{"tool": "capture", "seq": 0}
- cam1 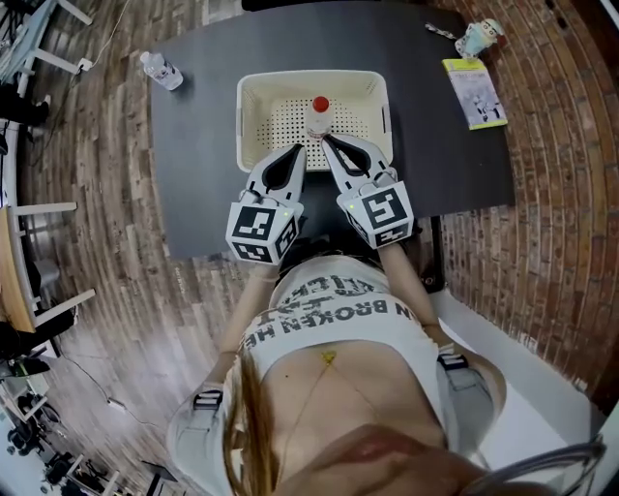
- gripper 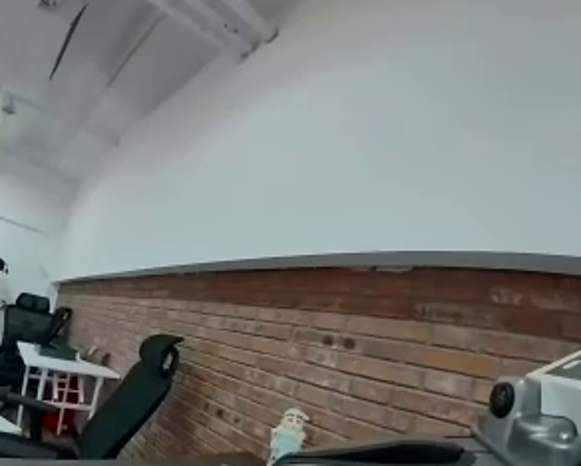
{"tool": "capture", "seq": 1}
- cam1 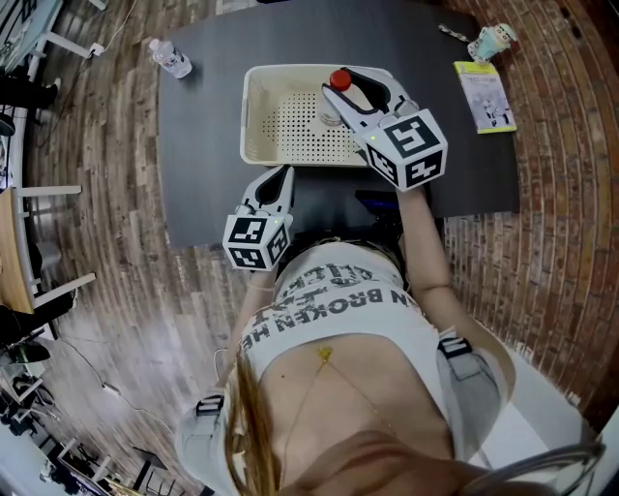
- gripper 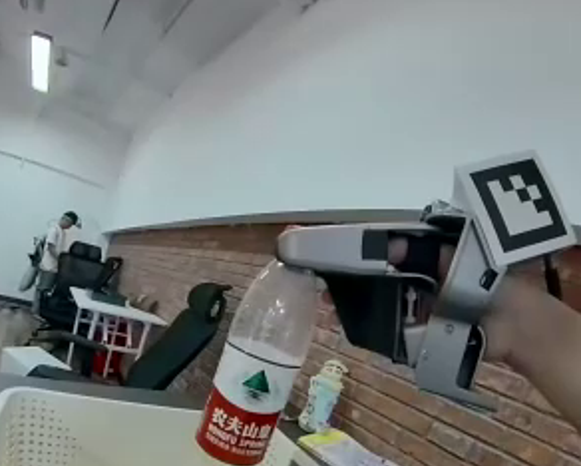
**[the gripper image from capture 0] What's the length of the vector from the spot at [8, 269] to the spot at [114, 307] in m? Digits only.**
2.86

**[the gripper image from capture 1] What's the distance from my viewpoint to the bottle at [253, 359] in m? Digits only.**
0.20

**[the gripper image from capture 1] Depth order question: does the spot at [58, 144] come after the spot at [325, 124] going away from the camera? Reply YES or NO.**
YES

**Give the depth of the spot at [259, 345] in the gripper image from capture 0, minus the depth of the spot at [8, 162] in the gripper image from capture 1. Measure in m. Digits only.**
-2.27

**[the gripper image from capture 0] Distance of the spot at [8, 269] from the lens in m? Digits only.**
3.15

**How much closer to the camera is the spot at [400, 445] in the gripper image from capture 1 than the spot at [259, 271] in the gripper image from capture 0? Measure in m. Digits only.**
0.52

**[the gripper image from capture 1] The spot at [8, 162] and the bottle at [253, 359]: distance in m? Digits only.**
5.13

